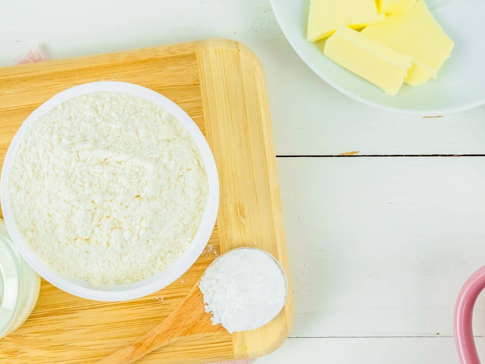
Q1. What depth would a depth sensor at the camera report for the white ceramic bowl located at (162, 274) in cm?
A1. 48.5

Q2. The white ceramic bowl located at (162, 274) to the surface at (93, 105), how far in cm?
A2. 9.9

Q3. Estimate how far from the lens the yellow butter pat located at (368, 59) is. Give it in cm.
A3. 51.2

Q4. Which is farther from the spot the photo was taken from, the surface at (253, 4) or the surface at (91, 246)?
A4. surface at (253, 4)

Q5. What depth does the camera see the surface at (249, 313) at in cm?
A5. 50.6

